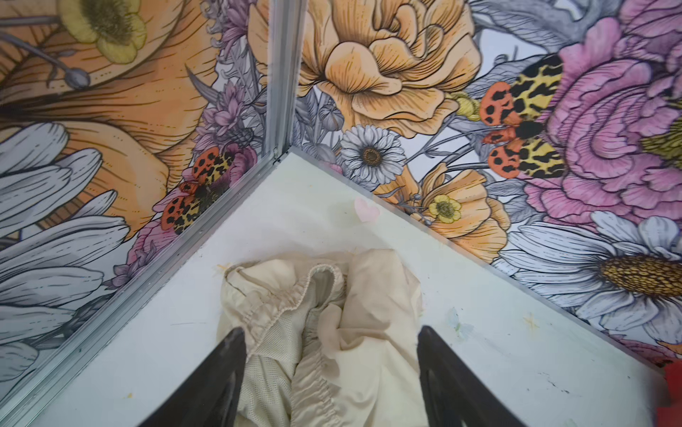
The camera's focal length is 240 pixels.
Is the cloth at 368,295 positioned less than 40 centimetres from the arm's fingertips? Yes.
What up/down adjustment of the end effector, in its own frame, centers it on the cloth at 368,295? 10.8 centimetres down.
